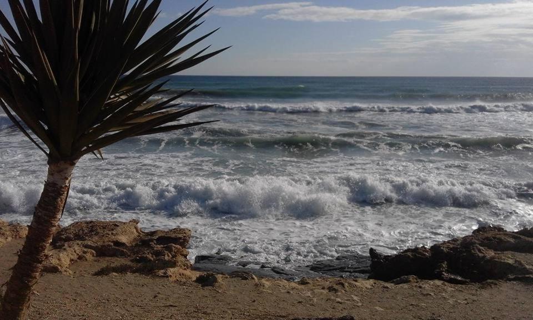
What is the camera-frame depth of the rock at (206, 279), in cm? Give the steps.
Edges: (194, 280), (222, 279)
Physical size parallel to the image plane ≈ 33.0 cm
Size in pixels = √((222 - 194)² + (280 - 279)²) = 28 px
Focal length ≈ 490 px
Distance = focal length · physical size / size in pixels = 490 · 33.0 / 28 = 577.5 cm
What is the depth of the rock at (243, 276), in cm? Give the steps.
Edges: (229, 275), (257, 278)
Physical size parallel to the image plane ≈ 35.5 cm
Size in pixels = √((257 - 229)² + (278 - 275)²) = 28 px
Distance = focal length · physical size / size in pixels = 490 · 35.5 / 28 = 621.2 cm
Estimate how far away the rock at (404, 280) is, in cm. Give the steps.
Edges: (390, 282), (418, 278)
Physical size parallel to the image plane ≈ 35.0 cm
Size in pixels = √((418 - 390)² + (282 - 278)²) = 28 px
Distance = focal length · physical size / size in pixels = 490 · 35.0 / 28 = 612.5 cm
